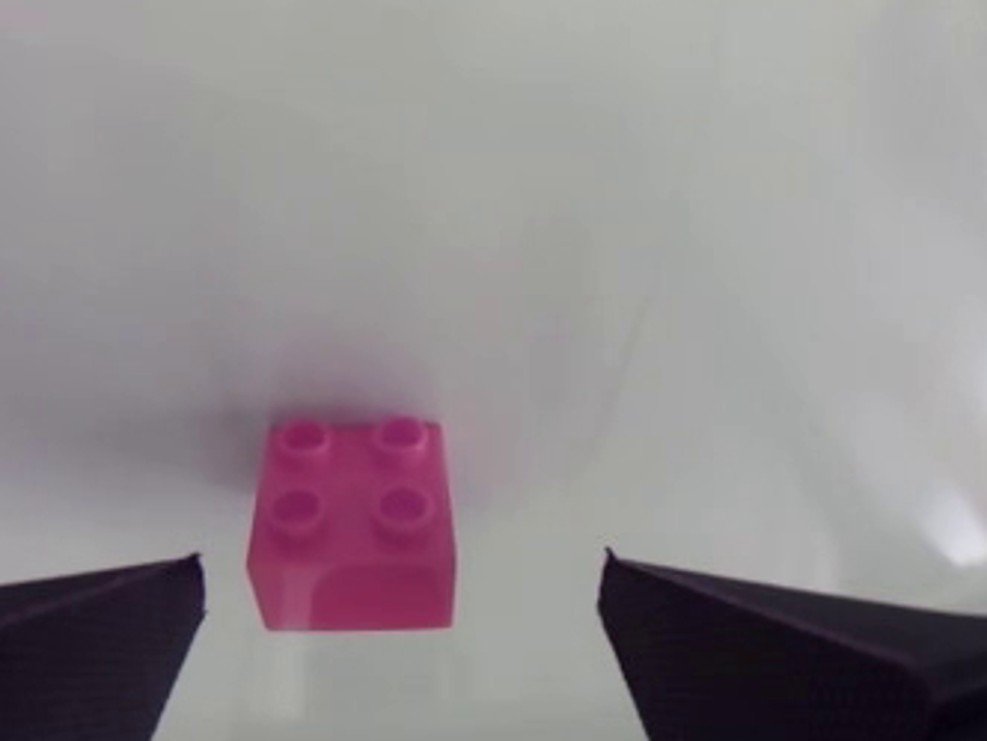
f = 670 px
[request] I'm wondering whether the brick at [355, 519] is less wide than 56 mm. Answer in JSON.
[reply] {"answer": true}
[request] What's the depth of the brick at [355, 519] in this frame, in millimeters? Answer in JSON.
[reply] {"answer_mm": 103}
